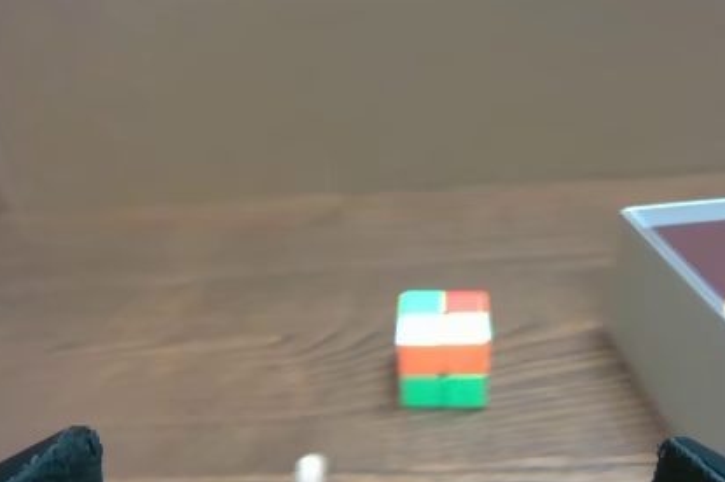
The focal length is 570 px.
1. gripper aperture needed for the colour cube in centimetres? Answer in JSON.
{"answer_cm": 5.0}
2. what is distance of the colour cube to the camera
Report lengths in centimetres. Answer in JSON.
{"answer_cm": 31.6}
